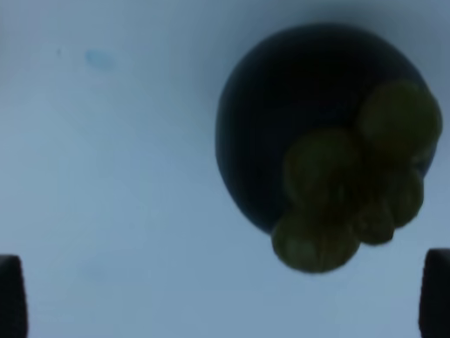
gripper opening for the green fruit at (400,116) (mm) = 23
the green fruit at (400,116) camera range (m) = 0.144
